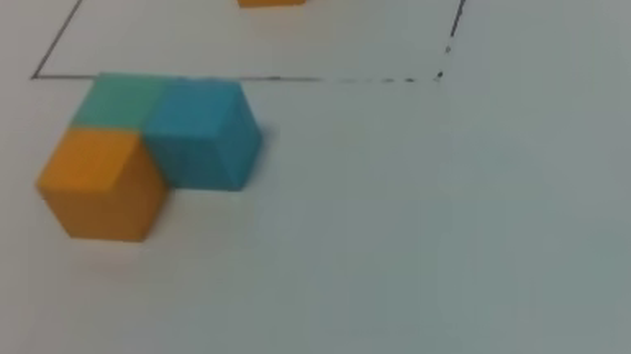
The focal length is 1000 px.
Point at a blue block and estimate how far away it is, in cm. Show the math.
Location: (202, 138)
Endpoints: (143, 132), (261, 137)
Size in pixels = sqrt((261 - 143)^2 + (137 - 132)^2) = 118 px
Actual size: about 5.7 cm
Depth = focal length * actual size / size in pixels = 1000 * 5.7 / 118 = 48.3 cm
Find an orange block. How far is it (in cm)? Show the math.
Location: (100, 184)
Endpoints: (38, 180), (166, 188)
Size in pixels = sqrt((166 - 38)^2 + (188 - 180)^2) = 128 px
Actual size: about 5.5 cm
Depth = focal length * actual size / size in pixels = 1000 * 5.5 / 128 = 43.0 cm
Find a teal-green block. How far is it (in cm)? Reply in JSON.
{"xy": [122, 99], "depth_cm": 46.7}
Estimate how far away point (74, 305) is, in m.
0.441
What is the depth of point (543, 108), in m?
0.483
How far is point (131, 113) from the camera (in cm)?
46.0
